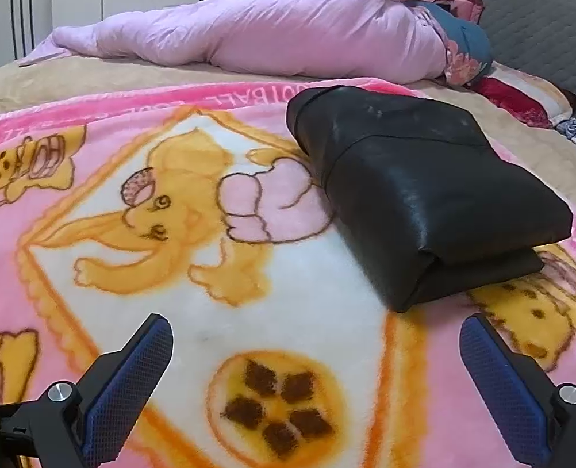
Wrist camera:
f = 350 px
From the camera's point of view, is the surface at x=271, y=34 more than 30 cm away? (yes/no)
Yes
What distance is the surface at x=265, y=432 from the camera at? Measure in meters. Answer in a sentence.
Relative to the camera, the surface at x=265, y=432 sits at a depth of 0.195 m.
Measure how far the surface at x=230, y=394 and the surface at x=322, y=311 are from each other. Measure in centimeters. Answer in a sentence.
Going straight from the surface at x=230, y=394 to the surface at x=322, y=311 covers 10.2 cm.
